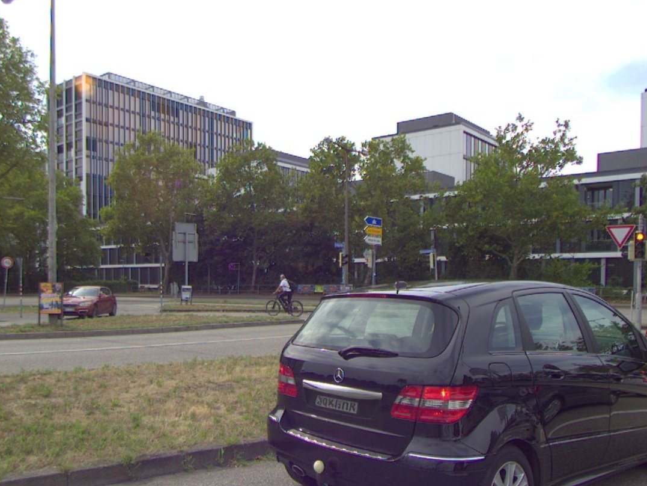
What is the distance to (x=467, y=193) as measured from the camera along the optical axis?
47988 millimetres

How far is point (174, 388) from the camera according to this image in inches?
266

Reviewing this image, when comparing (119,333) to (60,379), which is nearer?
(60,379)

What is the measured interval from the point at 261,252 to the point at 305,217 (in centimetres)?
799

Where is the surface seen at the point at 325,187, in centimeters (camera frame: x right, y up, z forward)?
(-1, 425, 4852)

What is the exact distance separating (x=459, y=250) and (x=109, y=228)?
3647cm

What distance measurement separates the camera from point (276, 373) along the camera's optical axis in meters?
4.23

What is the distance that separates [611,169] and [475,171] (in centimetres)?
2413

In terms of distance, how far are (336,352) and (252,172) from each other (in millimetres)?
50948

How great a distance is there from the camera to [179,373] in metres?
7.50

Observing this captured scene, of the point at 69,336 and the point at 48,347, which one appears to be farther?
the point at 69,336

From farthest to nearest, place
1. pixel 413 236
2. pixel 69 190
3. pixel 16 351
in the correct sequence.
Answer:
pixel 69 190
pixel 413 236
pixel 16 351

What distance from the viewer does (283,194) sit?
6164cm

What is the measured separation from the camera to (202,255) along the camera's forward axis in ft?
197

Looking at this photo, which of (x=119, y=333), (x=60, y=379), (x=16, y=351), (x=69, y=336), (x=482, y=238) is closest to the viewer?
(x=60, y=379)

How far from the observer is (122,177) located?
60000 mm

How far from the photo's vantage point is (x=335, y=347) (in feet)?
12.2

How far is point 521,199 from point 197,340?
33.6m

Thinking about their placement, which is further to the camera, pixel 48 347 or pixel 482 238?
pixel 482 238

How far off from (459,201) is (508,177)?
365 centimetres

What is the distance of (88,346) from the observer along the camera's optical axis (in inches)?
450

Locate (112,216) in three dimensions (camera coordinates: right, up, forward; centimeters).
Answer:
(-2284, 279, 6227)

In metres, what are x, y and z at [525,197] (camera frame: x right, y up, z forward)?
(13.87, 2.93, 43.32)
